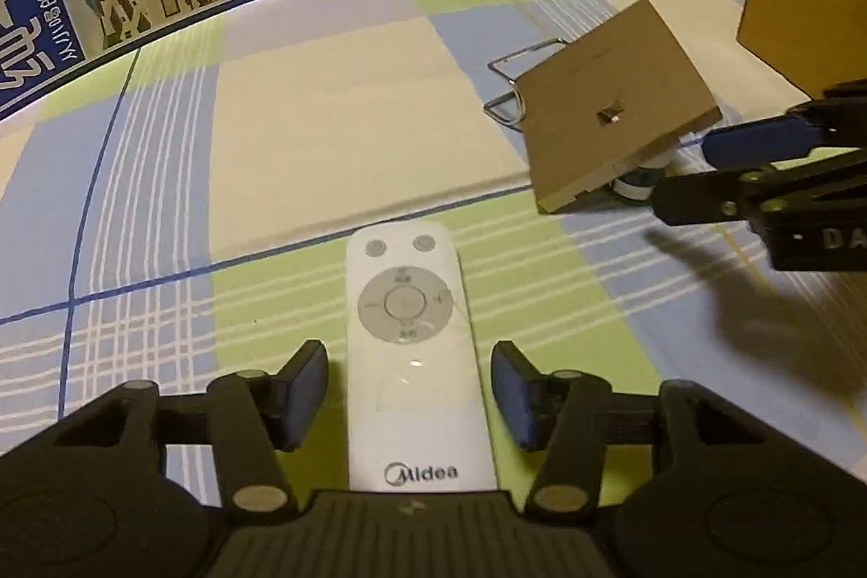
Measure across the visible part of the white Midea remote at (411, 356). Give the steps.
Physical size: about 3.9 cm
Opposite edges: (347, 359), (475, 355)
Apparent size = sqrt((475 - 347)^2 + (359 - 355)^2) = 128 px
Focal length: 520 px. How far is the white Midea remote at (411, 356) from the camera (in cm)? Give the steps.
Depth = focal length * physical size / apparent size = 520 * 3.9 / 128 = 15.8 cm
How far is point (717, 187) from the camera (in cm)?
15.7
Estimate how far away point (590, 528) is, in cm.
5.6
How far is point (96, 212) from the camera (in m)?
0.225
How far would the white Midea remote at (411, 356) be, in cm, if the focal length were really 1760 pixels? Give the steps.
Depth = focal length * physical size / apparent size = 1760 * 3.9 / 128 = 53.6 cm
